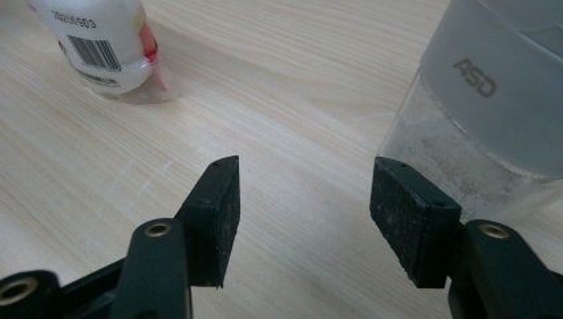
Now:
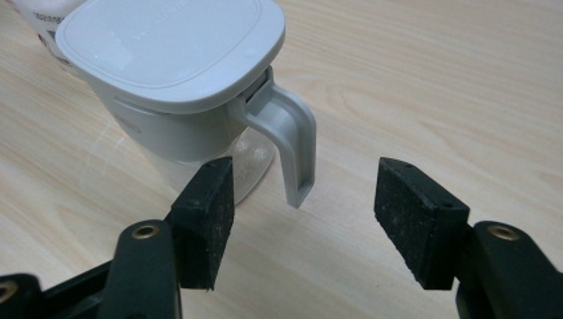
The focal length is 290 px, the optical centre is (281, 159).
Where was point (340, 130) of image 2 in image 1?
hidden
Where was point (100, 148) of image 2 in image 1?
[117, 192]
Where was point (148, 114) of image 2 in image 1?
moved
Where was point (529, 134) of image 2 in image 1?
out of view
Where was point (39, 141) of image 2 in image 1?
[39, 176]
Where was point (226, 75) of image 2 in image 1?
moved
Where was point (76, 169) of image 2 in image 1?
[82, 221]
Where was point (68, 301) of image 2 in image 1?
on the gripper
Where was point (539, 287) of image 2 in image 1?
on the gripper
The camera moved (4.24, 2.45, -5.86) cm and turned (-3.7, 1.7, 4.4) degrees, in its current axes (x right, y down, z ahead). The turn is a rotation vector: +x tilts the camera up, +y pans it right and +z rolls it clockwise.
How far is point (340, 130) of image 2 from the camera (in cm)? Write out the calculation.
In image 1: hidden, so can't triangulate
Depth by eye ≈ 22.9 cm
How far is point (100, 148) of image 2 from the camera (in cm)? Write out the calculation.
In image 1: (117, 192)
Lens distortion: small
With the camera's turn undone = (117, 192) rotated by (3.7, -1.7, -4.4) degrees = (109, 186)
Disparity in y = 186 - 148 = 38 px
Pixels from centre = 186 - 159 = 27 px
Depth = (focal length * move down - pixels from centre * move ahead) / disparity = (290 * 2.45 - 27 * (-5.86)) / 38 = (710.5 - (-158.22)) / 38 = 868.72 / 38 = 22.9 cm
